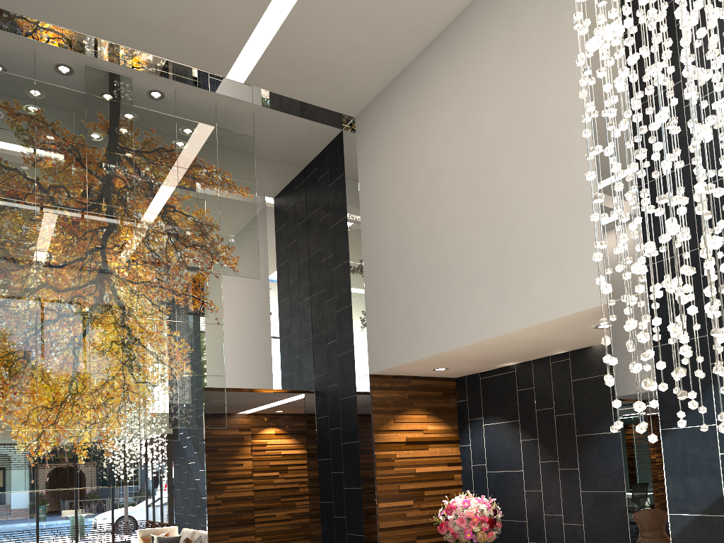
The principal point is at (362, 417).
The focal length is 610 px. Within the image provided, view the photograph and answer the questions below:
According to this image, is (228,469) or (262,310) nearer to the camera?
(262,310)

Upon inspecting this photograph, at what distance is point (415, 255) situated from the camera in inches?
250

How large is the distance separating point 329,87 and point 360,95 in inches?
14.9

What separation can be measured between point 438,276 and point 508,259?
37.4 inches

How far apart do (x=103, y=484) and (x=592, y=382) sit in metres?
4.87

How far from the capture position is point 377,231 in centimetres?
694

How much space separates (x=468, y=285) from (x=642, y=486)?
244cm

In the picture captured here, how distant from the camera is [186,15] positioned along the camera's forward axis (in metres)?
5.60

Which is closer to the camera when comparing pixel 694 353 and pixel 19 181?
pixel 694 353

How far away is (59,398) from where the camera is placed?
574cm

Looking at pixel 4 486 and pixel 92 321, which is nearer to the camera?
pixel 4 486

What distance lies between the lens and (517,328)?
5.14 metres

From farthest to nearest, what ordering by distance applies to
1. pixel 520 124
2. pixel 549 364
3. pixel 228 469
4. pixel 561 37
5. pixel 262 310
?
pixel 228 469, pixel 262 310, pixel 549 364, pixel 520 124, pixel 561 37

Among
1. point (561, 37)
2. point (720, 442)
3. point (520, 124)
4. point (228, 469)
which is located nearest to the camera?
point (720, 442)

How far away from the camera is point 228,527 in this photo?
10428 millimetres

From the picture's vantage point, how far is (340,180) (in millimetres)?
7662

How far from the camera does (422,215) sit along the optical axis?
6244 millimetres

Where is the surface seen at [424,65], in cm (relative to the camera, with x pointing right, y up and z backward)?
(64, 359, -621)

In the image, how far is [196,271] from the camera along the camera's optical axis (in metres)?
6.57

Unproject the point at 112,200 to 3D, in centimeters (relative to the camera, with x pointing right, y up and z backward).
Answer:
(-253, 220, -618)

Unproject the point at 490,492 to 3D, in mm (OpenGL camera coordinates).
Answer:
(1522, -883, -7230)

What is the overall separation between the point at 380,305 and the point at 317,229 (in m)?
1.97

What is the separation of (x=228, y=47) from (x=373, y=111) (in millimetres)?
1754
